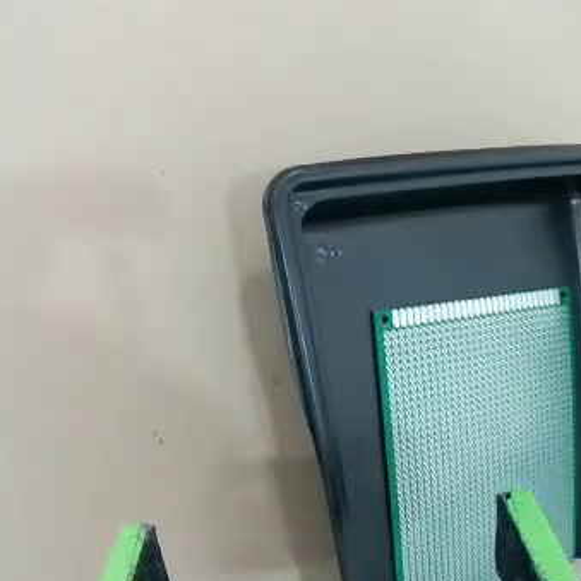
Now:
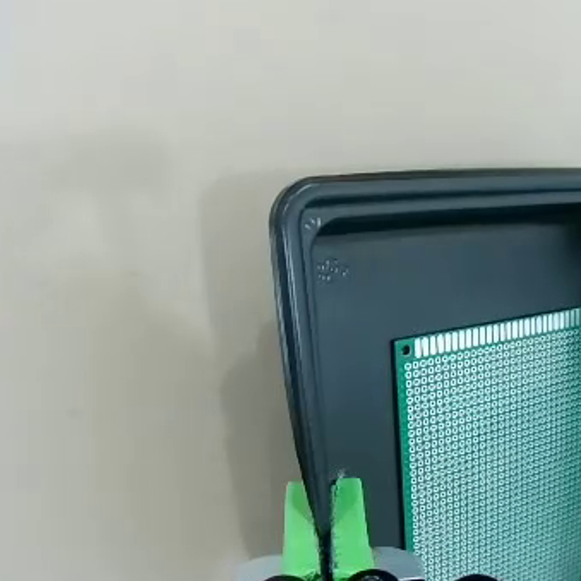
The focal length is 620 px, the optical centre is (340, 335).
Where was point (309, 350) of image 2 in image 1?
moved
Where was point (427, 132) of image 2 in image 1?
out of view
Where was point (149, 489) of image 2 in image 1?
out of view
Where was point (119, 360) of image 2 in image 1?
out of view
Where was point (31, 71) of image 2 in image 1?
out of view
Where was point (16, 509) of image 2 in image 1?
out of view
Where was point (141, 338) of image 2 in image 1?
out of view
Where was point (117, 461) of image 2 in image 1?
out of view
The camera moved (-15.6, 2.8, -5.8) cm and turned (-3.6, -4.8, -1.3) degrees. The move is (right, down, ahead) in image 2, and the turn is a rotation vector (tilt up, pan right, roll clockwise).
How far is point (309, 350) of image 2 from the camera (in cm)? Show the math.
Match in image 1: it moved, so can't triangulate
Estimated depth ≈ 13.1 cm
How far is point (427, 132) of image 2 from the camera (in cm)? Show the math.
Match in image 1: out of view, so can't triangulate
Estimated depth ≈ 18.8 cm
